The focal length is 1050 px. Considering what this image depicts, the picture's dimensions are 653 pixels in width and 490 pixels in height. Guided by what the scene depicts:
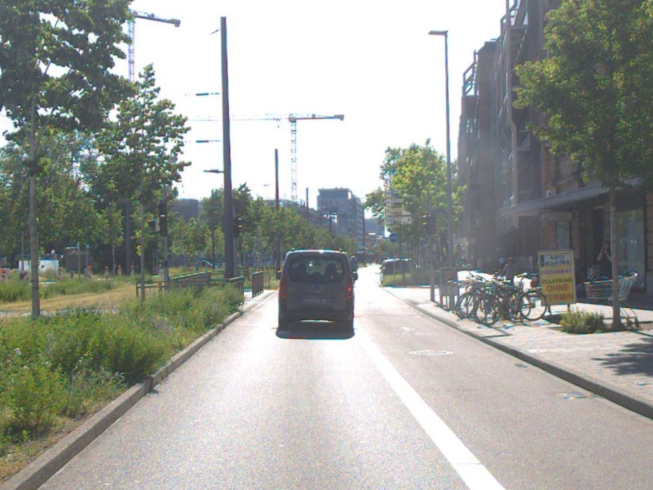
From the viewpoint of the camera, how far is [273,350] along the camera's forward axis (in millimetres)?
18390

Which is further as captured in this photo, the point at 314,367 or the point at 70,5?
the point at 314,367

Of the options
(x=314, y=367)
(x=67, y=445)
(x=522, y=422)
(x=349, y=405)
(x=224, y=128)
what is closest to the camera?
(x=67, y=445)

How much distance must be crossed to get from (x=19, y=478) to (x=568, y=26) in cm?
1745

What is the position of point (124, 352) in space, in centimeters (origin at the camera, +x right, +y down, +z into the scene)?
(-248, 126, 1280)

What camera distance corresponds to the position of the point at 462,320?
2628 cm

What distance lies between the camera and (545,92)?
834 inches

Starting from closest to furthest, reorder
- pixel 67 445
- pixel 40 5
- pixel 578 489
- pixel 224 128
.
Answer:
pixel 578 489 → pixel 67 445 → pixel 40 5 → pixel 224 128

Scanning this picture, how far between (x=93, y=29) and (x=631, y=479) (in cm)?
853

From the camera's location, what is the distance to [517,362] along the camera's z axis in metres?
16.5

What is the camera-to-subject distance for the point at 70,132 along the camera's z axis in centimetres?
1373

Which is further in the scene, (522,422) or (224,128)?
(224,128)

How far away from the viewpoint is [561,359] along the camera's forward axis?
52.2 feet

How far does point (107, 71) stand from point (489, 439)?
685 centimetres

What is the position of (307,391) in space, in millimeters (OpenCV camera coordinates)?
(-235, 1685, 12680)

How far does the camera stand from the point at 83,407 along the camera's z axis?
1019 cm

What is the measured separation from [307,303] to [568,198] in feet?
47.9

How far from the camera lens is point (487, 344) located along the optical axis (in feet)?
65.4

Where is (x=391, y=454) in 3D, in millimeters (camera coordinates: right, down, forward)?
(535, 1641, 8590)

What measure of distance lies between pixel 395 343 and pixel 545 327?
3859 mm

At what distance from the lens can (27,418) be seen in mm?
9185

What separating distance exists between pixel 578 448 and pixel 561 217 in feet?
105
